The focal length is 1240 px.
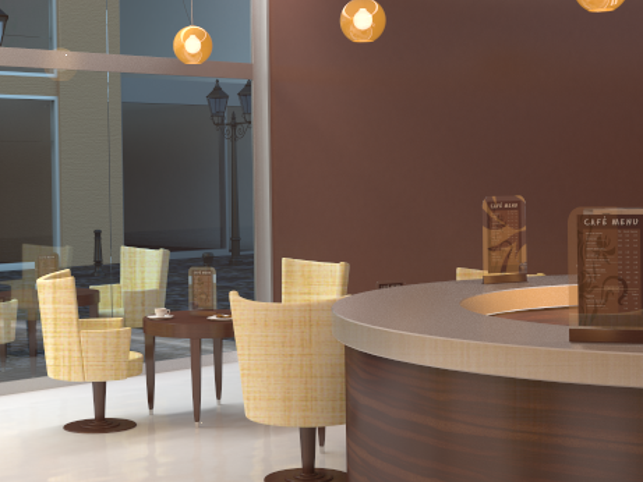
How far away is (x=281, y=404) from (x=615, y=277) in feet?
9.32

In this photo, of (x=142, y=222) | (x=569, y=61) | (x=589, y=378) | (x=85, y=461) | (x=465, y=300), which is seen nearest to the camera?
(x=589, y=378)

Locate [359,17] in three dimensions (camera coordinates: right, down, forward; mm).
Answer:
(240, -1432, 7875)

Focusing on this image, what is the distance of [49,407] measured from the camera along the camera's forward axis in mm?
8827

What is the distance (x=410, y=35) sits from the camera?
31.9 feet

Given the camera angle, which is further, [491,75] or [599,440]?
[491,75]

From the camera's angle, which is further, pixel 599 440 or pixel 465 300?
pixel 465 300

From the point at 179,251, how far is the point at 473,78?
2.94 meters

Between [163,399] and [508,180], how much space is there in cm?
299

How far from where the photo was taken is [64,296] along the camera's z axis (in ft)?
25.4

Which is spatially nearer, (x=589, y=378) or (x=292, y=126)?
(x=589, y=378)

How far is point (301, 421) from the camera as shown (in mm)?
6320

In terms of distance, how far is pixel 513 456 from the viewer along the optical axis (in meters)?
3.87

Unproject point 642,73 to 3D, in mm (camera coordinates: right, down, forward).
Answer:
(2030, -1067, 7884)

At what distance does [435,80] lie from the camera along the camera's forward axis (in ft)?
31.3

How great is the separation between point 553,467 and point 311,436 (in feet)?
9.69

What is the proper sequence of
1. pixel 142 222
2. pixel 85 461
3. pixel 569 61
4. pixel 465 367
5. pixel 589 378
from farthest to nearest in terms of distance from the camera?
1. pixel 142 222
2. pixel 569 61
3. pixel 85 461
4. pixel 465 367
5. pixel 589 378

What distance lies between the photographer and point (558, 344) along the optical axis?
378 cm

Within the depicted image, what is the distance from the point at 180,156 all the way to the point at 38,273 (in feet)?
5.48

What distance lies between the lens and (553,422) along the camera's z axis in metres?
3.78

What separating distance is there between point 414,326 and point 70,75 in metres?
6.08

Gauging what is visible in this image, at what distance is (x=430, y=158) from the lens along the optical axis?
379 inches

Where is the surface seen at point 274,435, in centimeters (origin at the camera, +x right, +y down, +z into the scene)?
(-30, 122, 781)
